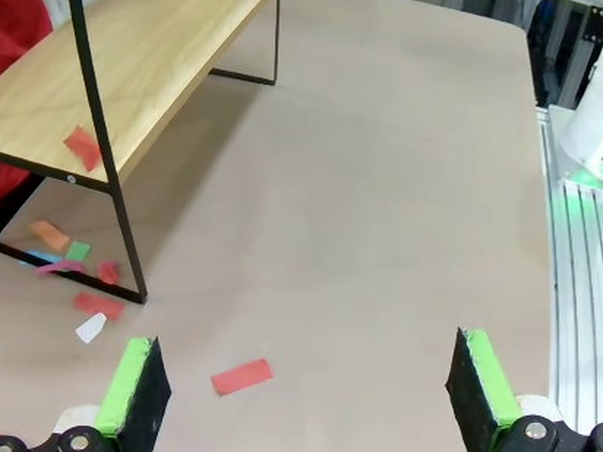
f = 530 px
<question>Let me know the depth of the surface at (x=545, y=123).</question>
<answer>0.973 m</answer>
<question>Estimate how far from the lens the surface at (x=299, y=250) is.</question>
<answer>0.552 m</answer>
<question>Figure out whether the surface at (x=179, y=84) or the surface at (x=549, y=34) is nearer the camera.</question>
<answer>the surface at (x=179, y=84)</answer>
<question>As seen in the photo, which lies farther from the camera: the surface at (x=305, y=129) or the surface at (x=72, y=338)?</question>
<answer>the surface at (x=305, y=129)</answer>
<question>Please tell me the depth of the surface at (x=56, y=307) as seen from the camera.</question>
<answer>0.481 m</answer>
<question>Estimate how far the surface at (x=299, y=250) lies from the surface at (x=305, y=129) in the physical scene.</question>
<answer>0.204 m</answer>
